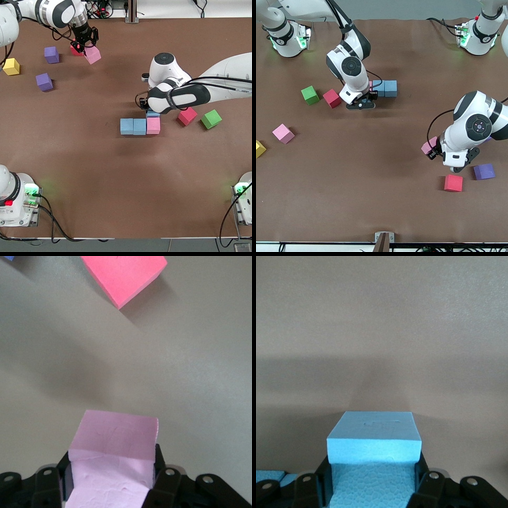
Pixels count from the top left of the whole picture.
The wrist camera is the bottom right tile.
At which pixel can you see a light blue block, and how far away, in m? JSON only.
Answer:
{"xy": [375, 440], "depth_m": 0.123}

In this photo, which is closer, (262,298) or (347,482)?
(347,482)

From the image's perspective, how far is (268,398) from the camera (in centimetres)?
18.6

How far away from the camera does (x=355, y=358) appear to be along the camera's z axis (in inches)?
6.79

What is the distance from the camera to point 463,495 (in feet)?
0.332

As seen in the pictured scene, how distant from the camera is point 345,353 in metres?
0.172

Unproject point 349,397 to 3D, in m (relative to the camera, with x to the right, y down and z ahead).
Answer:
(-0.028, 0.013, 0.180)

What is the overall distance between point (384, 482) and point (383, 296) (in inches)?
5.26

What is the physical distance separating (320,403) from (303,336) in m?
0.060

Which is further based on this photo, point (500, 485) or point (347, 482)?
point (500, 485)

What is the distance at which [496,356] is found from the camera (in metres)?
0.164

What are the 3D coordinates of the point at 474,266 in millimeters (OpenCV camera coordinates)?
(70, -87, 150)

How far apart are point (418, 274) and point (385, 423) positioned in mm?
116

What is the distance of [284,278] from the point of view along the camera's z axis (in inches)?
6.37

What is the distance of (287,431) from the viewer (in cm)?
19.2

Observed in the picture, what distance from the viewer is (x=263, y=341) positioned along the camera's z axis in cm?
17.5

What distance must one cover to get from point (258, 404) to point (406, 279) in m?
0.169

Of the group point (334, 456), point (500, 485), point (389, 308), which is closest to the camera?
point (334, 456)
